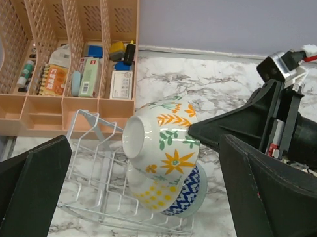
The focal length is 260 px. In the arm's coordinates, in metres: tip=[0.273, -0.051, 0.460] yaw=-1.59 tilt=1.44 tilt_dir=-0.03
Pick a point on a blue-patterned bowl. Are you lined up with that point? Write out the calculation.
Blue-patterned bowl: at (185, 195)
Where the gripper would land if it went straight down: (135, 232)
Error right in the picture ≈ 0.081 m
Error up in the picture ≈ 0.042 m
Picture right, in the arm's axes = (cos(yaw), sin(yaw)) = (cos(-1.59), sin(-1.59)) = (-0.019, -1.000)
Picture up, in the arm's axes = (-sin(yaw), cos(yaw)) = (1.000, -0.019)
Move = error right × picture right + error up × picture up = 0.081 × (-0.019, -1.000) + 0.042 × (1.000, -0.019) = (0.040, -0.082) m
Goal = tip + move = (0.273, -0.051) + (0.040, -0.082) = (0.313, -0.133) m
Distance to move = √(0.040² + (-0.082)²) = 0.091 m
Lined up (within 0.02 m)? 0.091 ≥ 0.02, so no
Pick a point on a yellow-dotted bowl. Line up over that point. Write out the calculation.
Yellow-dotted bowl: at (151, 195)
Where the gripper would land if it went straight down: (135, 232)
Error right in the picture ≈ 0.021 m
Error up in the picture ≈ 0.036 m
Picture right, in the arm's axes = (cos(yaw), sin(yaw)) = (cos(-1.59), sin(-1.59)) = (-0.019, -1.000)
Picture up, in the arm's axes = (-sin(yaw), cos(yaw)) = (1.000, -0.019)
Move = error right × picture right + error up × picture up = 0.021 × (-0.019, -1.000) + 0.036 × (1.000, -0.019) = (0.036, -0.022) m
Goal = tip + move = (0.273, -0.051) + (0.036, -0.022) = (0.309, -0.073) m
Distance to move = √(0.036² + (-0.022)²) = 0.042 m
Lined up before moving (within 0.02 m)? 0.042 ≥ 0.02, so no
